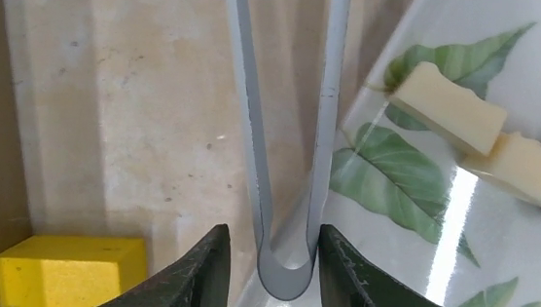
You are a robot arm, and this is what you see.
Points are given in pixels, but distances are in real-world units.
Pixel column 31, row 104 and pixel column 115, row 172: distance? Roughly is fine.
=> Approx. 4 centimeters
If I drew a straight line from pixel column 369, row 151 to pixel column 386, row 253, how long would it be? Roughly is fine.
=> Approx. 4 centimeters
Estimate the camera's range to pixel column 386, row 253. Roughly is fine.
=> Approx. 16 centimeters
